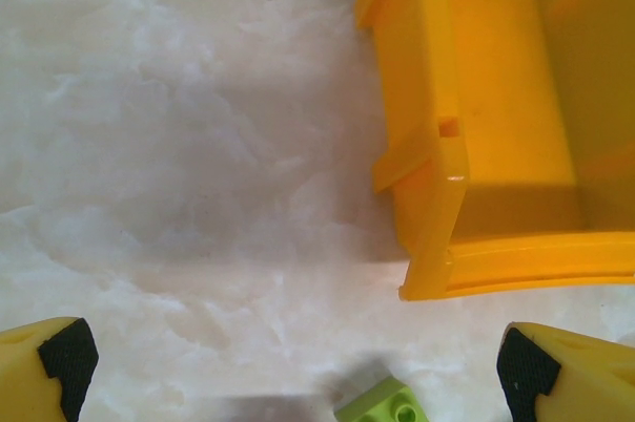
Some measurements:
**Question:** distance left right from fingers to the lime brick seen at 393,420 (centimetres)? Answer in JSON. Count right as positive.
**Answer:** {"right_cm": 3.9}

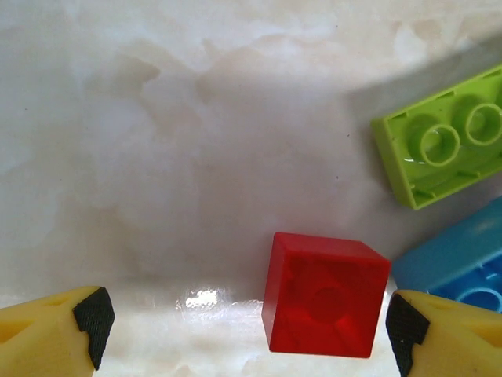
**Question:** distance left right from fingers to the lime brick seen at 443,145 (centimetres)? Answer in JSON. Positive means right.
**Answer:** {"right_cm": 6.3}

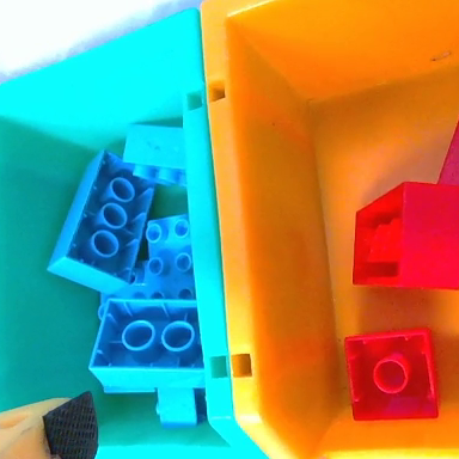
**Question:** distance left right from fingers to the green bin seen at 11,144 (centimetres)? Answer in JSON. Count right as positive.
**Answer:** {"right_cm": -12.9}

